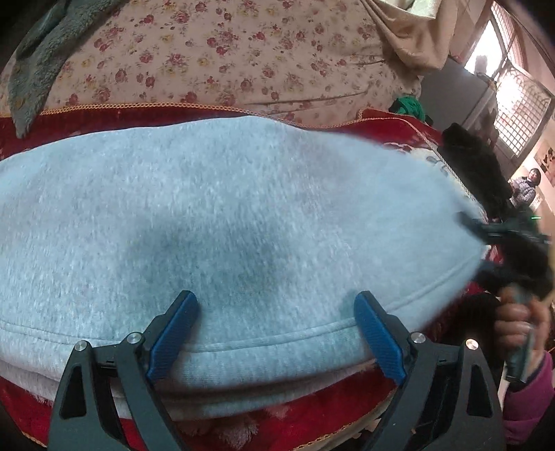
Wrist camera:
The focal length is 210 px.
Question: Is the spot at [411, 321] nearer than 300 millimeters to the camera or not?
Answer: yes

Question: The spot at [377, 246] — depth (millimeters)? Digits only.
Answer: 148

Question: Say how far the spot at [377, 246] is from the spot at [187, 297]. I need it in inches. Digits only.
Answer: 5.2

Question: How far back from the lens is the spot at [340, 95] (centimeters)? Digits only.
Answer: 44.6

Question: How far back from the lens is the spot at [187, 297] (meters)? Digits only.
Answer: 0.095

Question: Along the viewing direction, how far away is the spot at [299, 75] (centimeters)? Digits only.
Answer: 39.2

